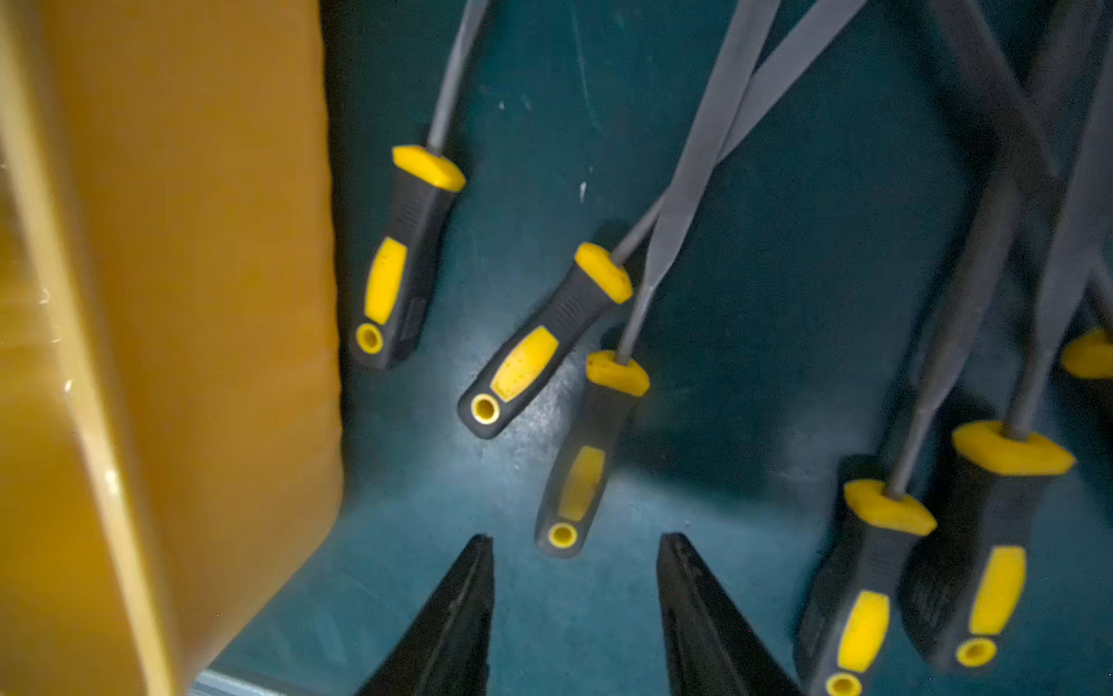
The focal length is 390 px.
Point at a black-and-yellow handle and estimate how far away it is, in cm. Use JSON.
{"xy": [597, 288], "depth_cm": 9.7}
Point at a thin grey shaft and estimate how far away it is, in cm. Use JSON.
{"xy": [461, 49], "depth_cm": 9.8}
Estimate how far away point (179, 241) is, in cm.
7.4
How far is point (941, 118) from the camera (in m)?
0.084
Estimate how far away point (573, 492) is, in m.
0.108
